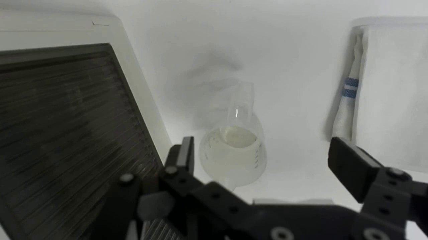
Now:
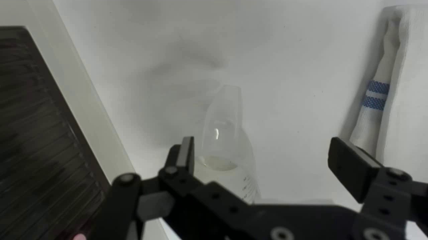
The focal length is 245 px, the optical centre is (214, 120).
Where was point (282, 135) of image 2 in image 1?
[284, 119]
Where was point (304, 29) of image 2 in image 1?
[298, 42]
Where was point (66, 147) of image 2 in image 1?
[134, 123]
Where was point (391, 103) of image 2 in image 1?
[360, 93]
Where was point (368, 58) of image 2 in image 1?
[344, 62]
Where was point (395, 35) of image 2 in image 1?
[361, 45]
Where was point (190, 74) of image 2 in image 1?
[217, 75]
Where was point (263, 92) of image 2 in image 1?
[270, 87]
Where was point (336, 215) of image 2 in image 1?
on the gripper
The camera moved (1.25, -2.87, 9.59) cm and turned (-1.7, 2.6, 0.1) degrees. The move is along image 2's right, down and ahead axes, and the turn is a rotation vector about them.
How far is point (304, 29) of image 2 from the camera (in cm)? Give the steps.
In image 1: (298, 42)
Lens distortion: small
Without the rotation = (298, 42) rotated by (1.7, -2.6, -0.1) degrees = (286, 35)
Shift in x = 286 − 304 = -18 px
Pixels from centre = 286 − 214 = 72 px
Depth = (focal length × move right − pixels from centre × move ahead) ÷ shift = (245 × 1.25 − 72 × 9.59) ÷ (-18) = (306.25 − 690.48) ÷ (-18) = -384.23 ÷ (-18) = 21.3 cm
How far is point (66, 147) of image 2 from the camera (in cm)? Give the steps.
In image 1: (134, 123)
Lens distortion: small
Without the rotation = (134, 123) rotated by (1.7, -2.6, -0.1) degrees = (121, 116)
Shift in x = 121 − 66 = 55 px
Pixels from centre = 121 − 214 = -93 px
Depth = (focal length × move right − pixels from centre × move ahead) ÷ shift = (245 × 1.25 − (-93) × 9.59) ÷ 55 = (306.25 − (-891.87)) ÷ 55 = 1198.12 ÷ 55 = 21.8 cm
